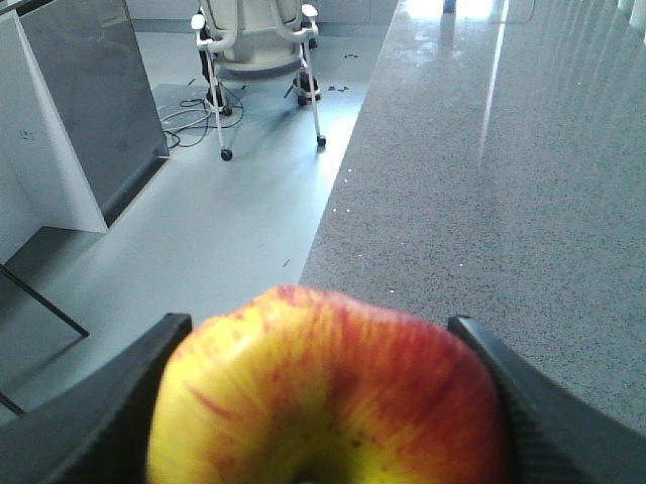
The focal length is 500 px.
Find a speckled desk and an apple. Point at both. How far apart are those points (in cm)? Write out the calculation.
Speckled desk: at (485, 182), depth ≈ 84.8 cm
Apple: at (323, 394), depth ≈ 8.7 cm
Difference in the image plane ≈ 29.7 cm
Depth difference = 84.8 − 8.7 = 76.1 cm
Straight-line distance = √(difference in the image plane² + depth difference²) = √(29.7² + 76.1²) = 81.7 cm
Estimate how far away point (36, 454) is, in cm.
6.5
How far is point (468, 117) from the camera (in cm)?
103.1
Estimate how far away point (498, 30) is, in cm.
140.7
